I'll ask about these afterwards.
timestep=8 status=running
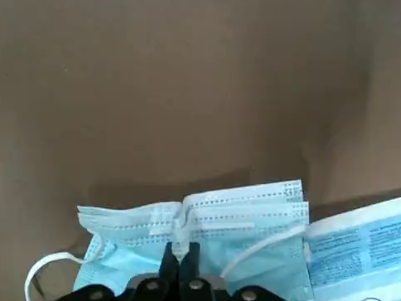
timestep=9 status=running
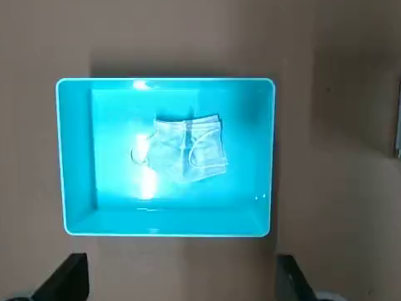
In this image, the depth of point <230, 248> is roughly 60 centimeters.
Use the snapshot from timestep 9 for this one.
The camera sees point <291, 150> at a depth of 58 centimeters.
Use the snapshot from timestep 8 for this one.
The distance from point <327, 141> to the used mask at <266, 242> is 6 centimeters.
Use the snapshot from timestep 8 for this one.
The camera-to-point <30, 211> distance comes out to 17 centimeters.
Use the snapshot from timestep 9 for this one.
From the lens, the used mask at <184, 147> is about 57 centimeters away.
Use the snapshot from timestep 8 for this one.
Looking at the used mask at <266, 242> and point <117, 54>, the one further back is the used mask at <266, 242>.
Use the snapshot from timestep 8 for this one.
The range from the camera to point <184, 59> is 15 centimeters.
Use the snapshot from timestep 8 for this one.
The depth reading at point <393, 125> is 17 centimeters.
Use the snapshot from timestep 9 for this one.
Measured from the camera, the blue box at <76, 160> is 53 centimeters away.
